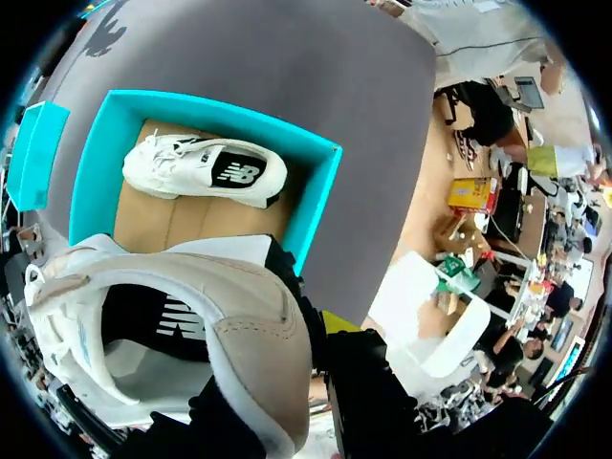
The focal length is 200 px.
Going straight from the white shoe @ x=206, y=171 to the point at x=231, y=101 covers 19.4 cm.
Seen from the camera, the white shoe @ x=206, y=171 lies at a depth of 21.4 cm.
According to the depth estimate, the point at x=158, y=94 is 15.7 cm from the camera.
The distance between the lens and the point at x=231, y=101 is 30.1 cm.
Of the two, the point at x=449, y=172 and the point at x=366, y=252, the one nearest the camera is the point at x=366, y=252.
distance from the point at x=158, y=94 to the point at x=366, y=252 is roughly 45.2 cm
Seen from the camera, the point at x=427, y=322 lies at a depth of 154.4 cm.
